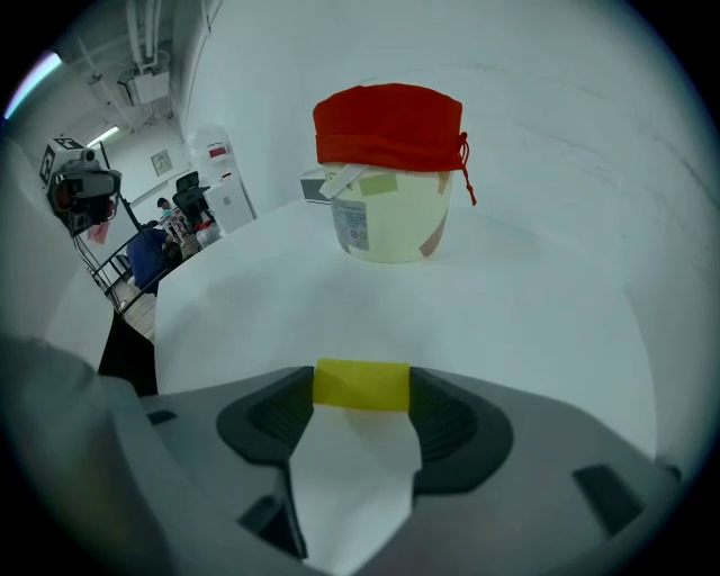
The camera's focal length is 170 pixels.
**Question:** Between the spot at pixel x=324, y=395 and the spot at pixel x=496, y=226, which is further from where the shot was taken?
**Answer:** the spot at pixel x=496, y=226

**Question:** Is the spot at pixel x=341, y=368 at less than 210 mm from the camera?
**Answer:** yep

**Question:** Point to a yellow block. Answer "None" if you can't see it.
**Answer:** x=360, y=383

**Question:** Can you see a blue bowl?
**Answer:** nope

**Question:** Locate any container and estimate the distance from the camera (millimetres). Answer "None" if you can't see it.
**Answer:** x=393, y=180, 147 mm

